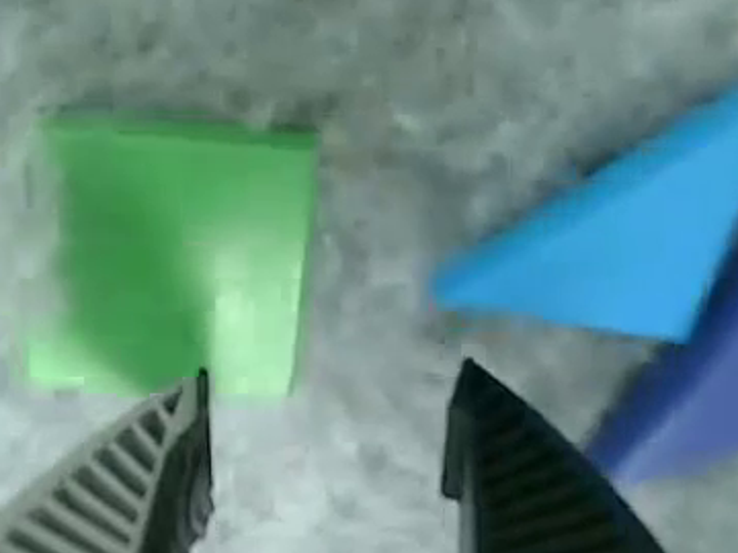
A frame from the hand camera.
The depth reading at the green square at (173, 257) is 111 mm.
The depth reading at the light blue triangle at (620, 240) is 112 mm.
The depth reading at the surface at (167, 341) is 116 mm.
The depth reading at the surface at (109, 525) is 92 mm.
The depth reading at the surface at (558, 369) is 128 mm.
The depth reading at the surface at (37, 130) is 104 mm.
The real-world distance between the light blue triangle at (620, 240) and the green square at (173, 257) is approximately 53 mm.
